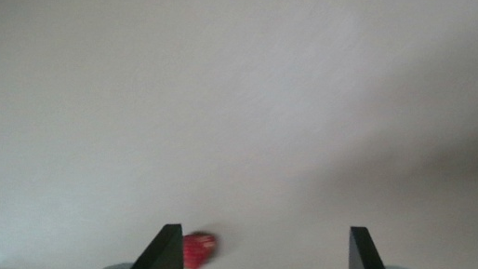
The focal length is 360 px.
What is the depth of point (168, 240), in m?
0.136
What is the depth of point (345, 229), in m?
0.274
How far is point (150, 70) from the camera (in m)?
0.306
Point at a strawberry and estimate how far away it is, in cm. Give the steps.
Pixel: (199, 244)
Opposite edges: (199, 232), (199, 267)
Apparent size = 267 − 232 = 35 px
Physical size ≈ 3.2 cm
Depth = focal length × physical size / apparent size = 360 × 3.2 / 35 = 32.9 cm
